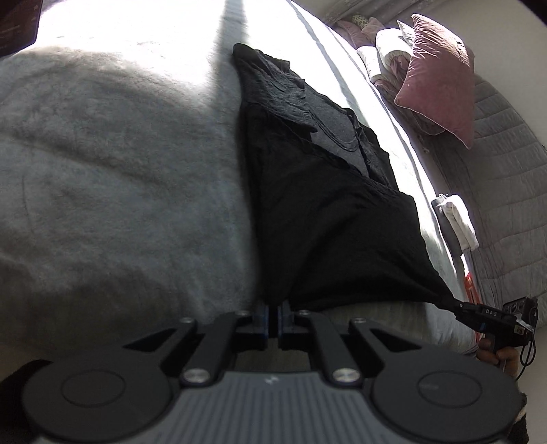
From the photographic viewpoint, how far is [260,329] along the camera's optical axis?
101 millimetres

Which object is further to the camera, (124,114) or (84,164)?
(124,114)

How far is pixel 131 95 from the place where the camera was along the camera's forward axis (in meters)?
0.164

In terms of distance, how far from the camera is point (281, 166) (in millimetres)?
235

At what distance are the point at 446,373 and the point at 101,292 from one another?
0.493 ft

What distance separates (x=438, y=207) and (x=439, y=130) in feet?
2.249

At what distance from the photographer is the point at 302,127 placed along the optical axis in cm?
28.8

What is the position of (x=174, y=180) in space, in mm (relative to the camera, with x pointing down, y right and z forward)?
(-43, -67, 166)

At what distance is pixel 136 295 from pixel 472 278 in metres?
1.071

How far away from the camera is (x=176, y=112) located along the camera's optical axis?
189 mm

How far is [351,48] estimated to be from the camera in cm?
116.8

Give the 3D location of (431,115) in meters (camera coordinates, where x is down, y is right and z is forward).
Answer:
(-0.534, 0.677, 0.832)

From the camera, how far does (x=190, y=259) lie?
6.02 inches

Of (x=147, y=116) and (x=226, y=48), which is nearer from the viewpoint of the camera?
(x=147, y=116)

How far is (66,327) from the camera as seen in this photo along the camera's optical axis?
0.095 m

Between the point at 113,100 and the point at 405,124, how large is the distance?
1185mm

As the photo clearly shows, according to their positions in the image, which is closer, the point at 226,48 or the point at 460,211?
the point at 226,48

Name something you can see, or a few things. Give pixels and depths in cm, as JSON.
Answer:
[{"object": "bed", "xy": [103, 170], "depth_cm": 13.2}]
